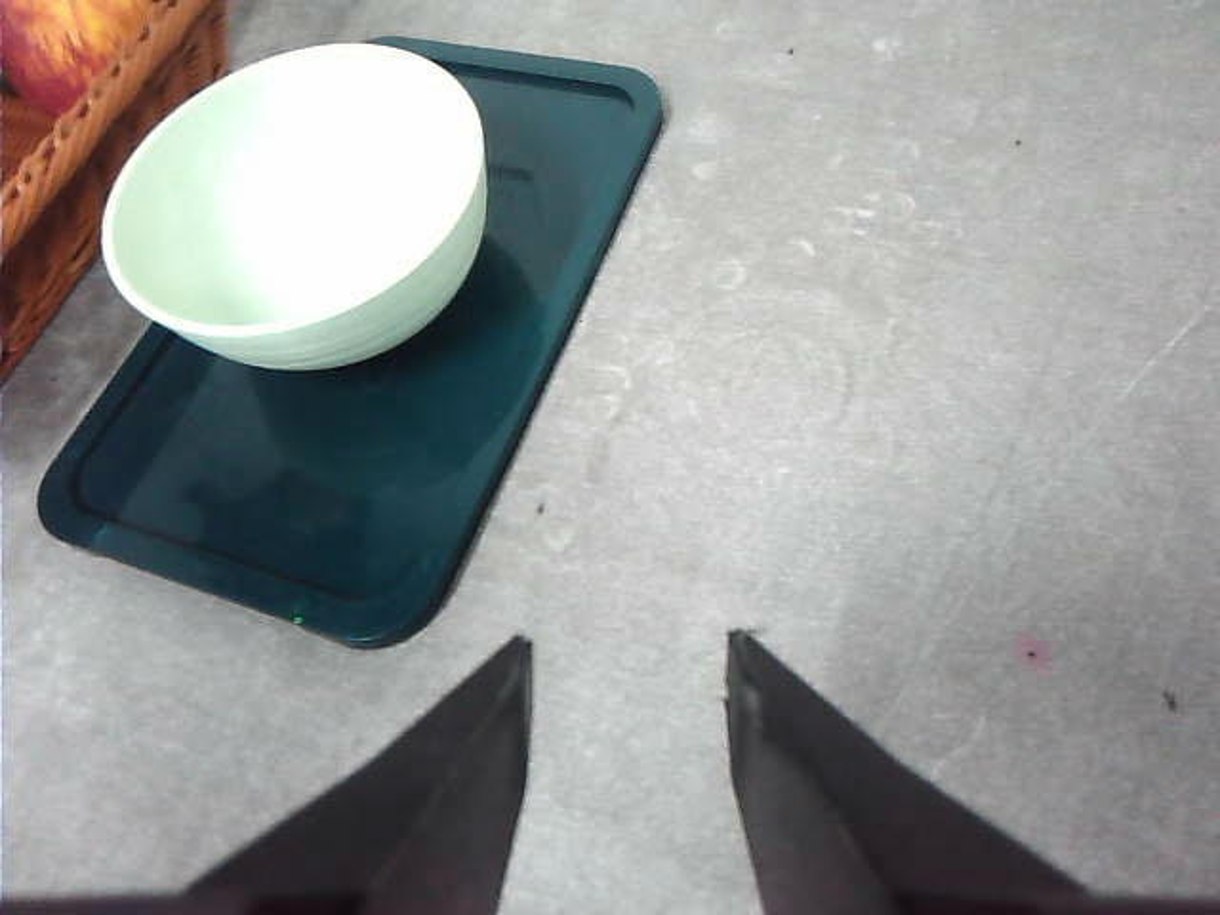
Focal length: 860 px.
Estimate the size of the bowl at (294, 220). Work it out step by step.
Actual size ≈ 12.9 cm
Edge pixels: (107, 206), (485, 206)
Size in pixels = 485 - 107 = 378 px
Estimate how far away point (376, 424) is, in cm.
31.3
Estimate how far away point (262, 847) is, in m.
0.07
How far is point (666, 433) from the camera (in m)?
0.30
